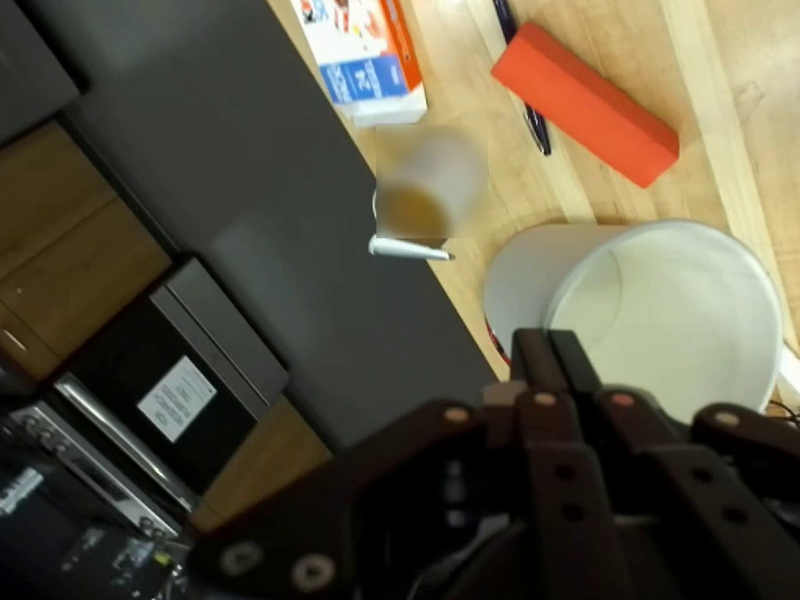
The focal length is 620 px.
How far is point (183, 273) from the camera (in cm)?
257.5
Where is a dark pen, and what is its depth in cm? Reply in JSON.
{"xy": [536, 131], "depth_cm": 51.2}
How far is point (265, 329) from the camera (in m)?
2.913
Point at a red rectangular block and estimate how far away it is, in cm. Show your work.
Position in the image: (585, 105)
Endpoints: (508, 46), (667, 168)
Span in the image = sqrt((667 - 508)^2 + (168 - 46)^2) = 200 px
Real span: about 14.7 cm
Depth = focal length * real span / span in the image = 620 * 14.7 / 200 = 45.6 cm
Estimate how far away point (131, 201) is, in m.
2.579
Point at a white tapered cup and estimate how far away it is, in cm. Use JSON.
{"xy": [644, 308], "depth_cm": 24.0}
